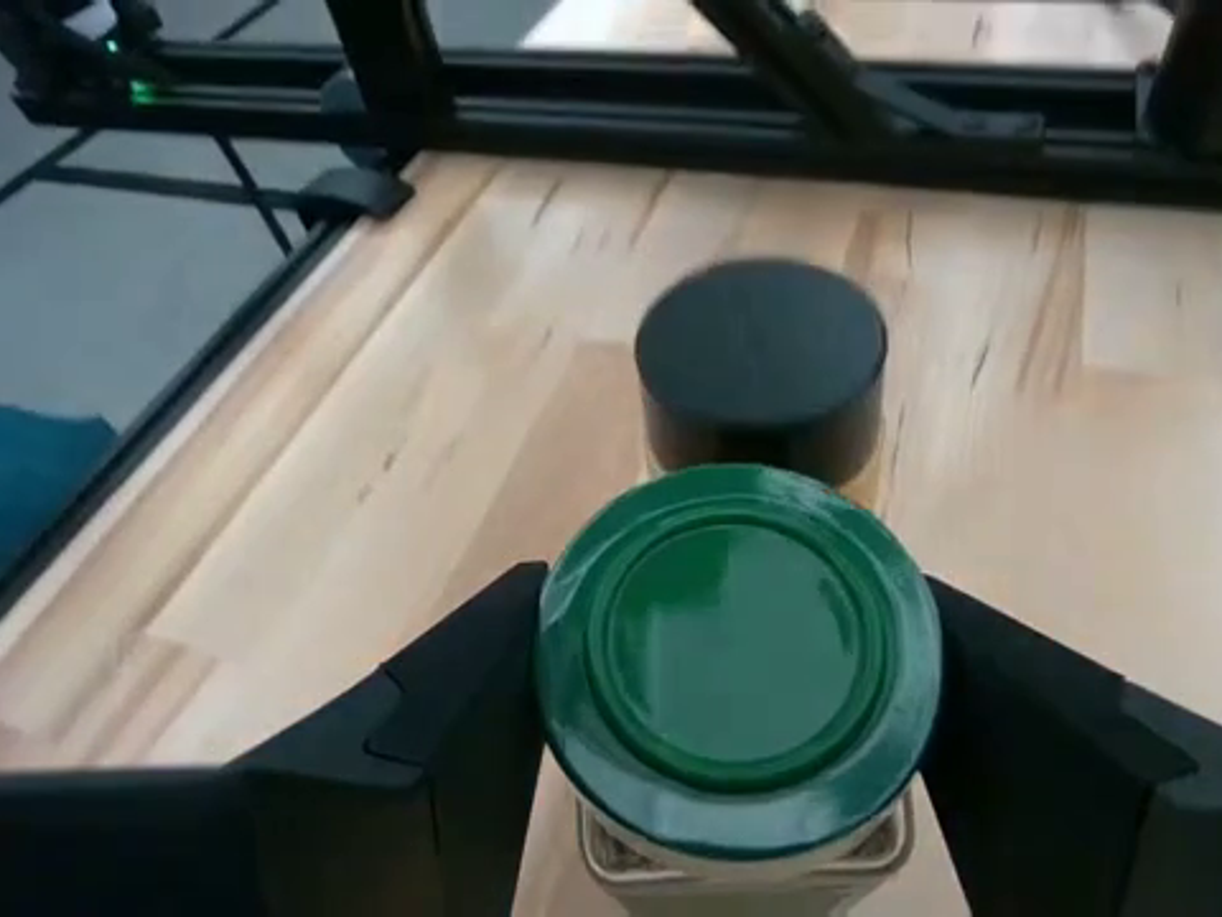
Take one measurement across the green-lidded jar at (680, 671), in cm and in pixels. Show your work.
Real span ≈ 4.1 cm
Opposite edges: (538, 671), (940, 671)
Apparent span = 940 - 538 = 402 px
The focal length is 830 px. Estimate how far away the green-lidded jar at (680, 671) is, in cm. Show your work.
Depth = focal length · real span / apparent span = 830 · 4.1 / 402 = 8.5 cm
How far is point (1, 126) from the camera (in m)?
2.24
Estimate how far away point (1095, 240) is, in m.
0.32
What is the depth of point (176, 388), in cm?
33.3
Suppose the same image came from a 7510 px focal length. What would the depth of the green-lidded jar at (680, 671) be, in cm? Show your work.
Depth = focal length · real span / apparent span = 7510 · 4.1 / 402 = 76.6 cm
